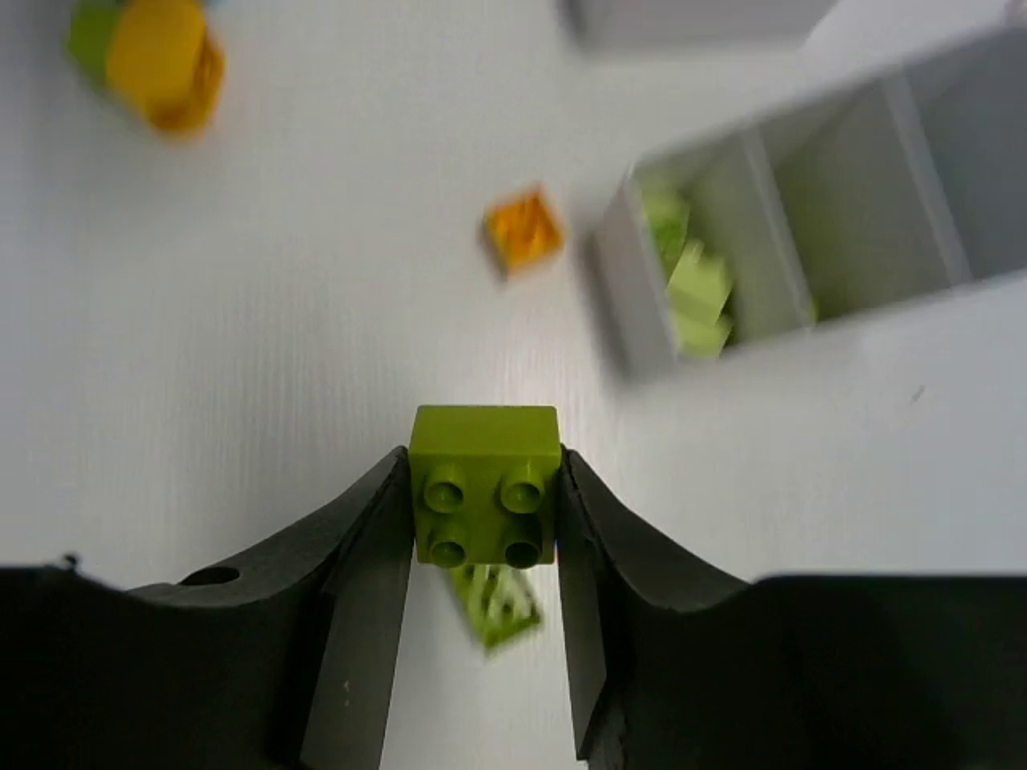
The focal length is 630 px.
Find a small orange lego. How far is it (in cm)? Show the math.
Location: (525, 233)
Edges: (495, 244), (554, 215)
Size in the image = sqrt((554 - 495)**2 + (244 - 215)**2) = 66 px
Physical size ~ 3.3 cm
Depth = focal length * physical size / size in the image = 630 * 3.3 / 66 = 31.5 cm
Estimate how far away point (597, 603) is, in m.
0.075
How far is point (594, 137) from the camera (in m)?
0.350
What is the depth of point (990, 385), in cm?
35.7
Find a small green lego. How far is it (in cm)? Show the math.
Location: (483, 461)
Edges: (483, 563), (486, 407)
Size in the image = sqrt((486 - 483)**2 + (563 - 407)**2) = 156 px
Physical size ~ 3.5 cm
Depth = focal length * physical size / size in the image = 630 * 3.5 / 156 = 14.1 cm
